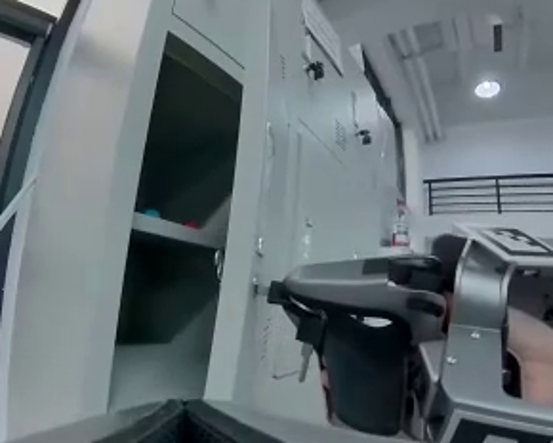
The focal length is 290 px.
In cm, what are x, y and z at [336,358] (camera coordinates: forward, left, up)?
(18.0, -4.2, -8.6)

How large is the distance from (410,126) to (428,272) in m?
7.609

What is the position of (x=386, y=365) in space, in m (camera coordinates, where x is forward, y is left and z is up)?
(0.171, -0.072, -0.086)

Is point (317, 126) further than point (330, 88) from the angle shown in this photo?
No

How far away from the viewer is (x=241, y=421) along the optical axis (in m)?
0.082

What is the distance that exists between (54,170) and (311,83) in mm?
527

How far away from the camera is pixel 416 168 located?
6781 mm

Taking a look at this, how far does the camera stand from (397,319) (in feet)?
0.553

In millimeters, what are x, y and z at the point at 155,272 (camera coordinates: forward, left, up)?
(617, 276, -116)

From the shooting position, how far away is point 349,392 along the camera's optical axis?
167 mm

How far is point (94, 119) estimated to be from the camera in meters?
0.284

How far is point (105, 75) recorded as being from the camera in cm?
30.0

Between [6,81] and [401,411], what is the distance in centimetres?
119.3

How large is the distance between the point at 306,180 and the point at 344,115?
32.7 centimetres

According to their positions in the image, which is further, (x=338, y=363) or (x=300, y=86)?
(x=300, y=86)

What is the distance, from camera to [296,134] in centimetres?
52.1

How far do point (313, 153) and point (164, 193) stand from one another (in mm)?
356

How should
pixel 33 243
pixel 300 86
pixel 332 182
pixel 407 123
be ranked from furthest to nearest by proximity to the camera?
pixel 407 123 > pixel 332 182 > pixel 300 86 > pixel 33 243

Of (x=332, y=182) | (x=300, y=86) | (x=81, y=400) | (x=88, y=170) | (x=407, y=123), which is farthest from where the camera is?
(x=407, y=123)

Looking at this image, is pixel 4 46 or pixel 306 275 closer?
pixel 306 275

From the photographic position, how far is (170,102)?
16.98 inches

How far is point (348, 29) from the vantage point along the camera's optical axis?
173.9 centimetres

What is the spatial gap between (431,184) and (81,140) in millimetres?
7675
